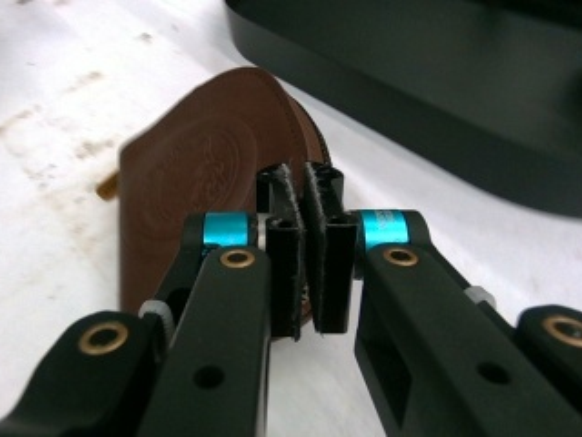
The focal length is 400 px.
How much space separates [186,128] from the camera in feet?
0.530

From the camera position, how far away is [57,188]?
197mm

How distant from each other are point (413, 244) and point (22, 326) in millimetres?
155

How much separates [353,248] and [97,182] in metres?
0.160

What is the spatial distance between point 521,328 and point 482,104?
0.555 feet

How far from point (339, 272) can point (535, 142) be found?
0.147 metres

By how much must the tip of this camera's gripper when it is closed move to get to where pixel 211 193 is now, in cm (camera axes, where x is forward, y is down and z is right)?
(2.5, -1.5, -2.9)

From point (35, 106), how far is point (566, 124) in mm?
298

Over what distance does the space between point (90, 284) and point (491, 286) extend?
6.22 inches

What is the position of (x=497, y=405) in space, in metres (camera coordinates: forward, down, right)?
(0.047, 0.022, 0.024)

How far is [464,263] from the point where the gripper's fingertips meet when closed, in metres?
0.078

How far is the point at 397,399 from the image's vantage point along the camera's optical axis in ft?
0.231

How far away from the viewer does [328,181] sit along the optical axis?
10.1 centimetres

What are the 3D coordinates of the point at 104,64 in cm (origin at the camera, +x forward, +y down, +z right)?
(26.5, -10.7, -12.9)

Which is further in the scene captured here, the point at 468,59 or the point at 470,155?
the point at 468,59

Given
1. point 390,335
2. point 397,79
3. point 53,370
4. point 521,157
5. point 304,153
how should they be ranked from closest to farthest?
point 53,370
point 390,335
point 304,153
point 521,157
point 397,79

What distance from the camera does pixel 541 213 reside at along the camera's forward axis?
0.539 ft

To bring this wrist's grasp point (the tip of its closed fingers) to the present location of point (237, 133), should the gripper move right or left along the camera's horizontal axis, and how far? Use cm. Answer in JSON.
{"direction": "left", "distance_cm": 2.1}

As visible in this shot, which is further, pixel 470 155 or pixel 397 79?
pixel 397 79

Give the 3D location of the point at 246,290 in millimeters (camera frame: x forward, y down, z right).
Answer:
(66, 12, -8)

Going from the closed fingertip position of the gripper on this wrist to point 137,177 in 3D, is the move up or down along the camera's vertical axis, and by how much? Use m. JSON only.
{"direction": "up", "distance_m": 0.024}

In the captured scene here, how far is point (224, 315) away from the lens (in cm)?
6.0

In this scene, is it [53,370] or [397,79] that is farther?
[397,79]

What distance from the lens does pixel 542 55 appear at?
22.2 centimetres

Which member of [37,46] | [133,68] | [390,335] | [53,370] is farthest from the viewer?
[37,46]

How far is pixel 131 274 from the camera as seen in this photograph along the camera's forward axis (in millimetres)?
149

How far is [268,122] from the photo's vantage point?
5.48 inches
